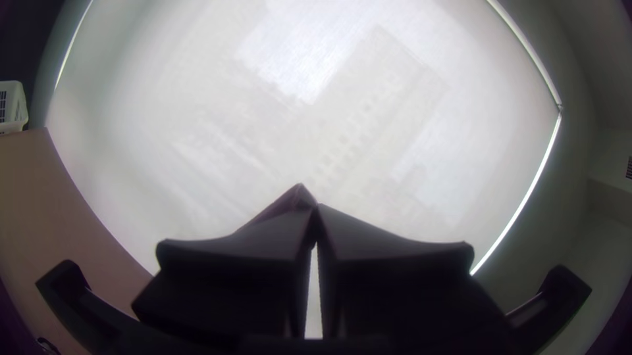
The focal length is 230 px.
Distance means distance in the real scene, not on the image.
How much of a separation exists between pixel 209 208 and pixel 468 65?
78.5 centimetres

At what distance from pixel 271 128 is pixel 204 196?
25.1 centimetres

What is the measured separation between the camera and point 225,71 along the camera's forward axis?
0.48 m

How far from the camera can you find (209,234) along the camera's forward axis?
53.4 cm

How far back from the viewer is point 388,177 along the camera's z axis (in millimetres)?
526

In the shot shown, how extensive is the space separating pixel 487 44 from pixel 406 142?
0.41m

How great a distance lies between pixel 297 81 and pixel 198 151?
0.965 ft

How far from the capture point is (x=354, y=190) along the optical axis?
0.53 metres

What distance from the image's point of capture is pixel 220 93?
1.595 feet

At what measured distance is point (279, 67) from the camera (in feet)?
1.58

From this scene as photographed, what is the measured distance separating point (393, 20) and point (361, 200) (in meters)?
0.45

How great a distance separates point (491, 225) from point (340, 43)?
721 mm

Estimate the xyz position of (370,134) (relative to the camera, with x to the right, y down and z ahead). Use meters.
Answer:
(0.123, -0.037, 0.509)

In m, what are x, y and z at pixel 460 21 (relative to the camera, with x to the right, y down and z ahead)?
(0.395, -0.357, 0.453)

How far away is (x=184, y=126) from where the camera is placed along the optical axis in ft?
1.62

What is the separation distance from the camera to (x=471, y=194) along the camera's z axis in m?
0.53

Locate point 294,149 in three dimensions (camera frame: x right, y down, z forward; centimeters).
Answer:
(-5.0, -0.3, 51.2)

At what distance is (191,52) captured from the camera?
468 millimetres
